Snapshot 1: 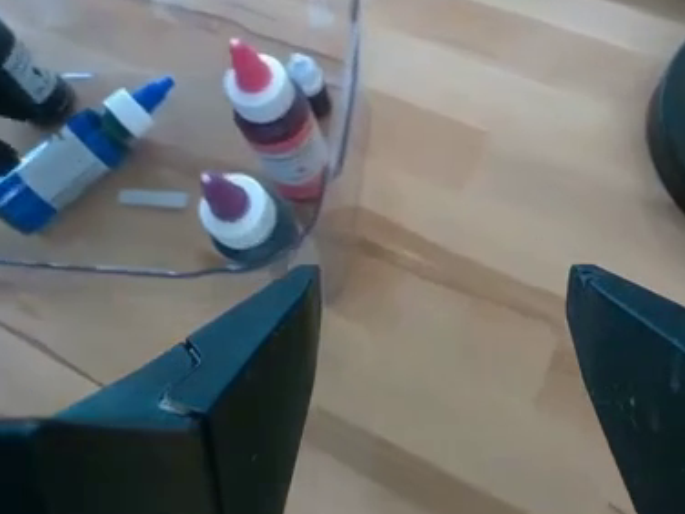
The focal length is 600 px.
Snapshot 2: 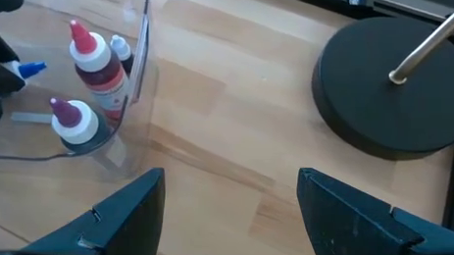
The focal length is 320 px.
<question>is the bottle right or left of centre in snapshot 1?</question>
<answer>left</answer>
